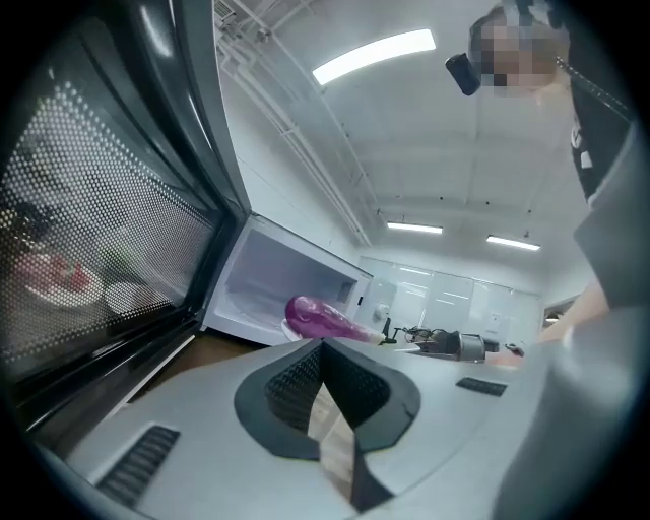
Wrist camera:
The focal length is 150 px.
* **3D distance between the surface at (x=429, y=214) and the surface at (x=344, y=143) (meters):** 2.61
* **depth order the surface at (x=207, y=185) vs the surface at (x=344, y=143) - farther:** surface at (x=344, y=143)
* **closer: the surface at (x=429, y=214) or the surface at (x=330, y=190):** surface at (x=330, y=190)
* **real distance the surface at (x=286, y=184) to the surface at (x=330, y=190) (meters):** 0.83
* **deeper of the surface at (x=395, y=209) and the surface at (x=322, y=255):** surface at (x=395, y=209)
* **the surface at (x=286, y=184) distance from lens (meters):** 2.45
